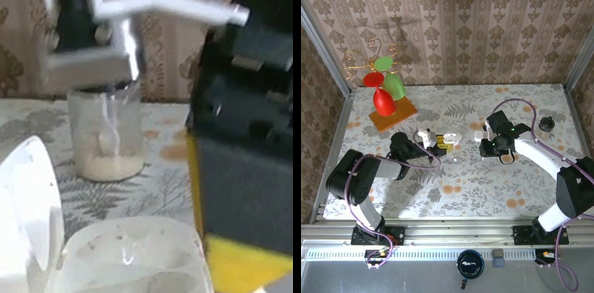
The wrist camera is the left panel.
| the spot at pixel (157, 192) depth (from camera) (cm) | 50.3 |
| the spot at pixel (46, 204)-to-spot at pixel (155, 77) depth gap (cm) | 67.2 |
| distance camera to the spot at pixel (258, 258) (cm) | 20.4 |
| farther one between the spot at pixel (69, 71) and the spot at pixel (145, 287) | spot at pixel (69, 71) |
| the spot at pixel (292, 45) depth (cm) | 17.4 |
